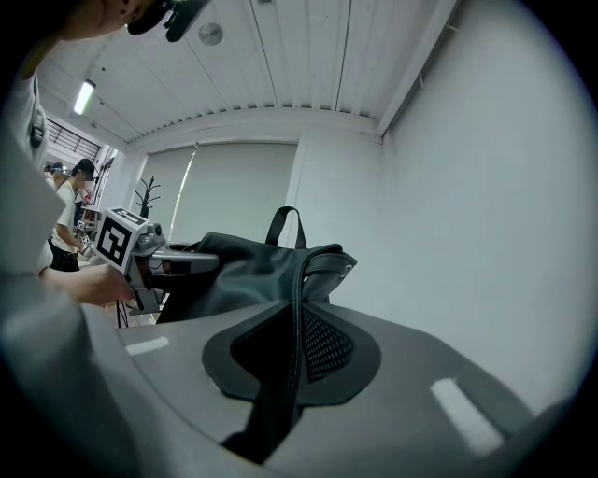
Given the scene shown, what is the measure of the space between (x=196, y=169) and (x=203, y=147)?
0.438 m

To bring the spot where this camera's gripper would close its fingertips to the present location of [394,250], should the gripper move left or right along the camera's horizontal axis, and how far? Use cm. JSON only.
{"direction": "right", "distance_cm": 86.3}

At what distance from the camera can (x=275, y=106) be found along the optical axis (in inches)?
59.21

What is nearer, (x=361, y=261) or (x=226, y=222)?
(x=361, y=261)

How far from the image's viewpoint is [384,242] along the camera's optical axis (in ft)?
4.303

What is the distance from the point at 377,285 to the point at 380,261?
0.803ft

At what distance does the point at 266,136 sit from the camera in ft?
5.634

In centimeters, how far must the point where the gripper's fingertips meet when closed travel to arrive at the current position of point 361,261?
141.0

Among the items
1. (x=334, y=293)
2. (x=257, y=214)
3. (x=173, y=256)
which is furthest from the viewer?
(x=257, y=214)

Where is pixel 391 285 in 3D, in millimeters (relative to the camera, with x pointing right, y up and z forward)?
(797, -430, 1052)

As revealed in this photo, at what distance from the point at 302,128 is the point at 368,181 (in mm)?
1088

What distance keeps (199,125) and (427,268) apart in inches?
126.65

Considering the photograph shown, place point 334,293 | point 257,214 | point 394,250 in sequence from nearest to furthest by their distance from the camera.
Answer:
1. point 394,250
2. point 334,293
3. point 257,214

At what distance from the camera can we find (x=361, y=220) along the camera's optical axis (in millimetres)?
1387

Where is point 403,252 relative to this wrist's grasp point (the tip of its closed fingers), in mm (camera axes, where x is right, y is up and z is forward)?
(859, -87, 885)

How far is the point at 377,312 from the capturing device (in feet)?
3.709

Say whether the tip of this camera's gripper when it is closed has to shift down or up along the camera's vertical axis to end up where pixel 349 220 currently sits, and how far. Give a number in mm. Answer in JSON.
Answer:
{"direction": "up", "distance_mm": 204}

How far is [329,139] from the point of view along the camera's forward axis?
151.5 centimetres

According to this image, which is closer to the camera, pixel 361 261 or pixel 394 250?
pixel 394 250

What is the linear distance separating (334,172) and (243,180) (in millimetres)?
1156

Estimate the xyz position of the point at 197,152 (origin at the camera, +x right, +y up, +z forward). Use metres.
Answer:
(-1.708, 1.405, 1.885)

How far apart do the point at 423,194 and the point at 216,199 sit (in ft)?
7.423

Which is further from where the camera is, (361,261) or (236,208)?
(236,208)

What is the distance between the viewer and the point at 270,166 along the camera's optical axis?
67.50 inches

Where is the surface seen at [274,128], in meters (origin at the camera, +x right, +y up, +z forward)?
(-0.326, 1.444, 1.619)

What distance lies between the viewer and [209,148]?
185.9 centimetres

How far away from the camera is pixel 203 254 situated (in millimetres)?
189
